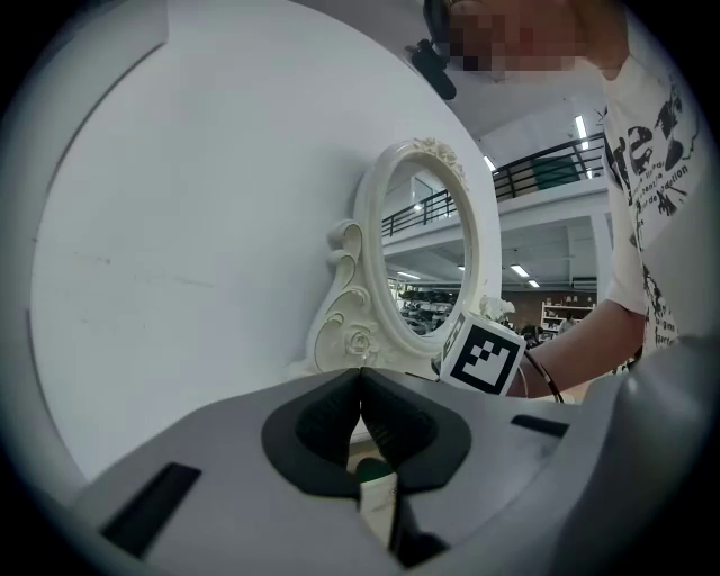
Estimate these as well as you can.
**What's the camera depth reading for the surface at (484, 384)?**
119 mm.

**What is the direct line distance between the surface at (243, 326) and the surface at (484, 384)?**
372 mm.

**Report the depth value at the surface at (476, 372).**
125 mm.

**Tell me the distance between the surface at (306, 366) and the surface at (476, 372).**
273 mm.

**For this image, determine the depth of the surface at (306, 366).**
292 mm.

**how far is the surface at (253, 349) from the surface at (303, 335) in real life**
103 mm.

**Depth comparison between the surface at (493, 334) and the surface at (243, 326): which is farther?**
The surface at (243, 326).

